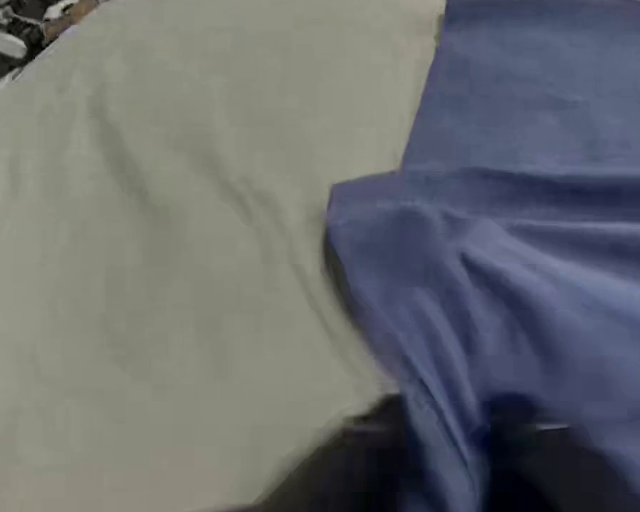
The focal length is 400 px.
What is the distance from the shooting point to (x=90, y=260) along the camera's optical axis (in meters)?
0.203

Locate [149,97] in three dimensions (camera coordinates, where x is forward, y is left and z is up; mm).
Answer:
(299, 143, 120)

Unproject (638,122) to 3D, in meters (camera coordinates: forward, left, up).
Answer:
(0.142, -0.147, 0.063)

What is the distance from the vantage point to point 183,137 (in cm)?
24.2

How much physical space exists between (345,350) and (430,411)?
4.8 cm

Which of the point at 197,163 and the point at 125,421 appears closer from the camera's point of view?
the point at 125,421

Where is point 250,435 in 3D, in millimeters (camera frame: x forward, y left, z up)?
(127, 26, -58)

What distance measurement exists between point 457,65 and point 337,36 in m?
0.111

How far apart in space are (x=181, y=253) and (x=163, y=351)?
0.047m

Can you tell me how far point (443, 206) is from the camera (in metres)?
0.147

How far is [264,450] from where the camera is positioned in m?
0.123

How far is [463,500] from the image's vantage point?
76mm

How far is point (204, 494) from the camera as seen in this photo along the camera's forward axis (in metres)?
0.120

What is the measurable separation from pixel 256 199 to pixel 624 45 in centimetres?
23.1

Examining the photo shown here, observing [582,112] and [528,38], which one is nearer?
[582,112]

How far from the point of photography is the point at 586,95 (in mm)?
162

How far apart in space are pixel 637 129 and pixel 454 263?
116mm

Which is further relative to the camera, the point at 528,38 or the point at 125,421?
the point at 528,38

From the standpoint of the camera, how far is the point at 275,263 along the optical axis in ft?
0.537

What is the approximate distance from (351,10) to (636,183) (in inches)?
10.85

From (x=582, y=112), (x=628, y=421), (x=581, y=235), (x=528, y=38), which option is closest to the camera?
(x=628, y=421)

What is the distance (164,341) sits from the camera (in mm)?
158

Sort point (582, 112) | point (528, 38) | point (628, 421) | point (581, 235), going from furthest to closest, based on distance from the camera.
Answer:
1. point (528, 38)
2. point (582, 112)
3. point (581, 235)
4. point (628, 421)
